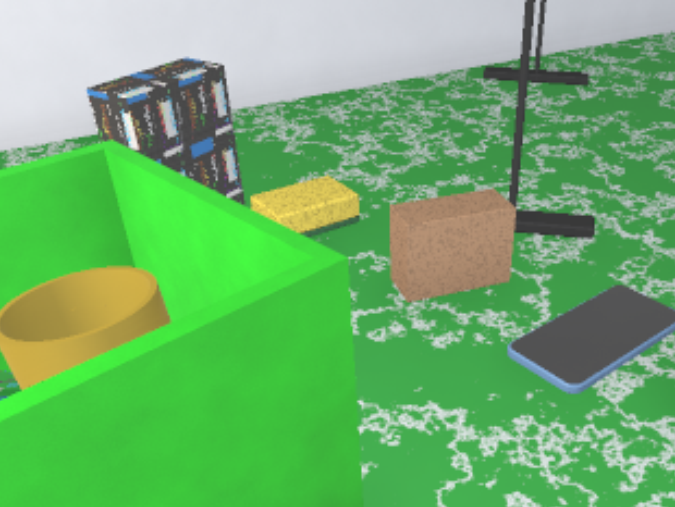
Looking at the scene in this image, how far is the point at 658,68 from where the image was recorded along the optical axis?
117.5 cm

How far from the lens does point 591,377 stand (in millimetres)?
482

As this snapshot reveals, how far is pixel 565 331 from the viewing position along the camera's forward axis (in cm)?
53.2

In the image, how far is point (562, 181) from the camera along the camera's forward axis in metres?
0.80

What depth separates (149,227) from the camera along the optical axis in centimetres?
43.5

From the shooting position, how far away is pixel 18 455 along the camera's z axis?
243mm

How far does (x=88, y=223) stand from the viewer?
446mm
